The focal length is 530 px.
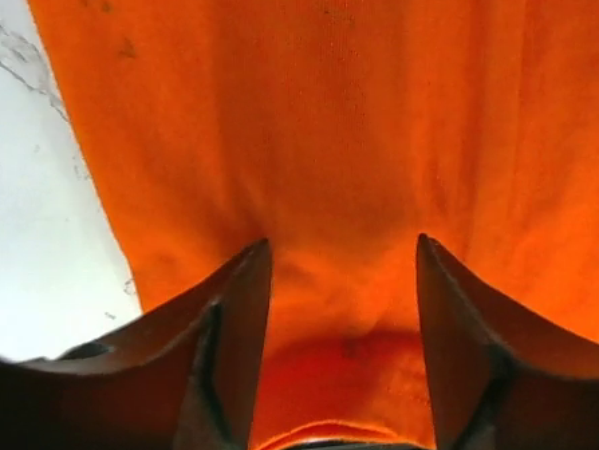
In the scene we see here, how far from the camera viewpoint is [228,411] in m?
0.102

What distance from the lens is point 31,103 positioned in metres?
0.143

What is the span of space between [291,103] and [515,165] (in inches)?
2.60

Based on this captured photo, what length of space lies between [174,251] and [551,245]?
0.114m

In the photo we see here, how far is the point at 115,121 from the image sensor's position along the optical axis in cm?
13.7

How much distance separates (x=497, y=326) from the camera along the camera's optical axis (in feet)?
0.281

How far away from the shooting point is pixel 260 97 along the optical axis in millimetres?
135

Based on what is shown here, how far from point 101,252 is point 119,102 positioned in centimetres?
5.6

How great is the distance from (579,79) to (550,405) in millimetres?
111

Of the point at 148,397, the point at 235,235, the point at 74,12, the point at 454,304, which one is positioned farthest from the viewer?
the point at 235,235

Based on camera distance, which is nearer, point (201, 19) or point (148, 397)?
point (148, 397)

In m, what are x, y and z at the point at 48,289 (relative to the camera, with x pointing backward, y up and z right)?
(-0.179, -0.021, -0.081)

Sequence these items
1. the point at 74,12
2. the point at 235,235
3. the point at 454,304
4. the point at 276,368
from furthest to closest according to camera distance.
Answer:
the point at 276,368 > the point at 235,235 > the point at 74,12 > the point at 454,304

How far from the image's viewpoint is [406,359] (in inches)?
6.85

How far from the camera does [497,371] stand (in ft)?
0.229

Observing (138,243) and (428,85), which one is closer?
(428,85)

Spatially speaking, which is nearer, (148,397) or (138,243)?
(148,397)

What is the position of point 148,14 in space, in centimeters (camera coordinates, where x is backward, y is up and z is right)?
(-12.4, 5.0, -3.6)

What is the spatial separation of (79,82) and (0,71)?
23 millimetres

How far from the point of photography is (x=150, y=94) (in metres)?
0.133

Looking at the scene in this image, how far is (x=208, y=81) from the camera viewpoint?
0.435 feet

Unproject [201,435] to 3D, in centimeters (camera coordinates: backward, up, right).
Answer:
(-8.5, -3.3, -1.5)

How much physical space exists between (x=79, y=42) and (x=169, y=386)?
9.3cm
